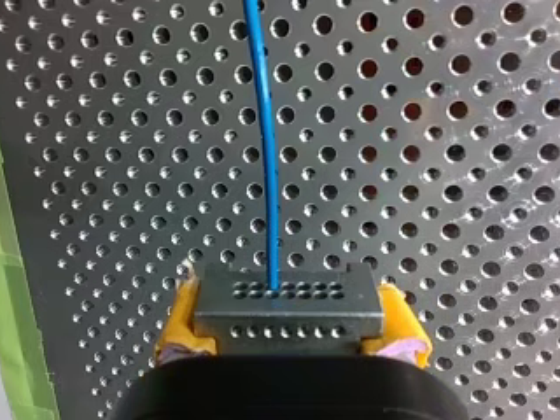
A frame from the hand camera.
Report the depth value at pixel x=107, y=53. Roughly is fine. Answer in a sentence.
Along the camera's viewing axis, pixel x=107, y=53 is 27cm out.
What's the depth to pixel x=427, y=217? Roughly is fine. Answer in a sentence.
The range from the camera to pixel x=427, y=217 is 27cm.
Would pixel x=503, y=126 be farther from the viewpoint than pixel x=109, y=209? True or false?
False
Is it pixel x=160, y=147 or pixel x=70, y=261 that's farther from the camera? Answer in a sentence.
Seen from the camera, of pixel x=160, y=147 and pixel x=70, y=261 the further one is pixel x=70, y=261.
